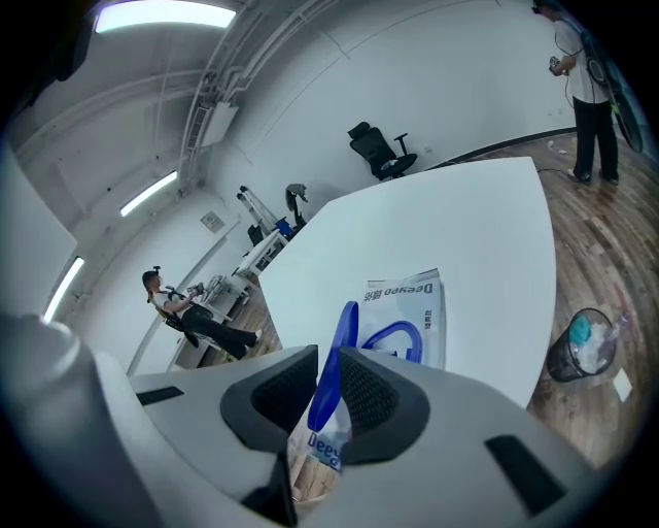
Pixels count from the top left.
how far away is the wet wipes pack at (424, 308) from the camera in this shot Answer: 156 millimeters or so.
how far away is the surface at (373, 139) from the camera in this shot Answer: 1747 millimeters or so.
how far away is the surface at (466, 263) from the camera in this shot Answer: 169 millimeters or so.
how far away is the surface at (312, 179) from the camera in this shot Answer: 2581 millimeters or so.
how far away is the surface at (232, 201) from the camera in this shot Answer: 3461 millimeters or so.
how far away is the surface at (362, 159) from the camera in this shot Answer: 2101 millimeters or so.
